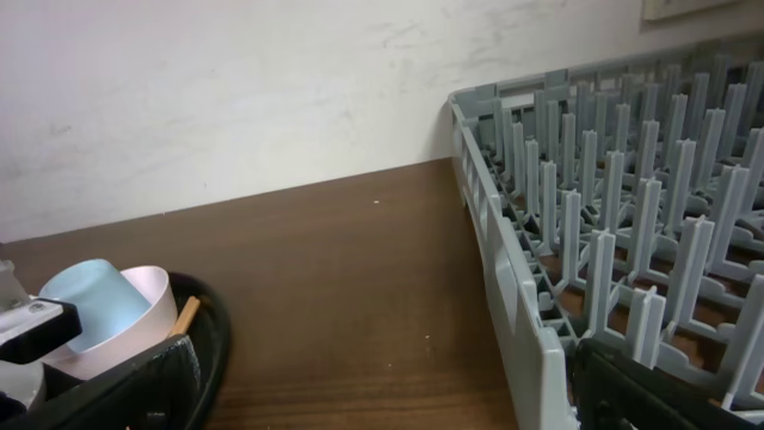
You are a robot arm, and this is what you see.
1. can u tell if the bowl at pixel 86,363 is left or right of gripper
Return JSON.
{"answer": "left"}
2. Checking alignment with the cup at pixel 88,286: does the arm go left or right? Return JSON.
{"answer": "left"}
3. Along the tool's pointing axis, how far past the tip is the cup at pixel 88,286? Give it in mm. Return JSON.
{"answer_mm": 196}
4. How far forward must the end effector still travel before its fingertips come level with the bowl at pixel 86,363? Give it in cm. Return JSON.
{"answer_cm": 16.3}
